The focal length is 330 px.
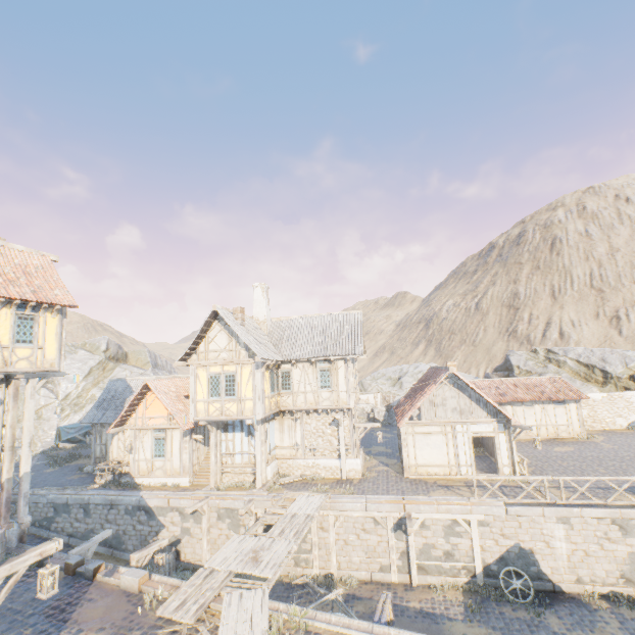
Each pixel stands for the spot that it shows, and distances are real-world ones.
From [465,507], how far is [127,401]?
23023mm

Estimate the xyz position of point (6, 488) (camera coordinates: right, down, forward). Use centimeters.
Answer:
(-1244, 688, 1297)

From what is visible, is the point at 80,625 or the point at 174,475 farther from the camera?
the point at 174,475

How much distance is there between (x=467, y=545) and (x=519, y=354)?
1183 inches

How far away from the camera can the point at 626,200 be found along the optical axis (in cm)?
7238

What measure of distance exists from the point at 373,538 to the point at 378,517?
1.02 m

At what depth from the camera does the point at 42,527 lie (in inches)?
728

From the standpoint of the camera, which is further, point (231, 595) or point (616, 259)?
point (616, 259)

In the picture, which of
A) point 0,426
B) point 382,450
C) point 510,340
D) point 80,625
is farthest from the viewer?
point 510,340

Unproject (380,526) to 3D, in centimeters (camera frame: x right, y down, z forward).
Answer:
(291, 976, 1508)

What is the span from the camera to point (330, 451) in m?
19.6

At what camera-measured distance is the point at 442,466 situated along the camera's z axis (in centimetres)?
1812

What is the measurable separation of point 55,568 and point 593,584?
1890 centimetres

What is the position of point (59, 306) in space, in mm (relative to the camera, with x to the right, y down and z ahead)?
(-11724, -439, 14842)

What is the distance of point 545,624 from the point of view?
11.8m

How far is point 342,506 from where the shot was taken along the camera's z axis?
15.4 m

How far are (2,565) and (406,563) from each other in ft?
47.9

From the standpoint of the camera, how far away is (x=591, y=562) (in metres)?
13.4

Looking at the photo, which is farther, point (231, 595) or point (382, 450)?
point (382, 450)

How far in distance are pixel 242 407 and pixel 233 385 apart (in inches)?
50.7

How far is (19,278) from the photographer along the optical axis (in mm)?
14458

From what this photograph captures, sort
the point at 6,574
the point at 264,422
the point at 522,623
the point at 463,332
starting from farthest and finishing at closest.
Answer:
1. the point at 463,332
2. the point at 264,422
3. the point at 522,623
4. the point at 6,574

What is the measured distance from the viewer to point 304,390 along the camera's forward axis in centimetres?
1979
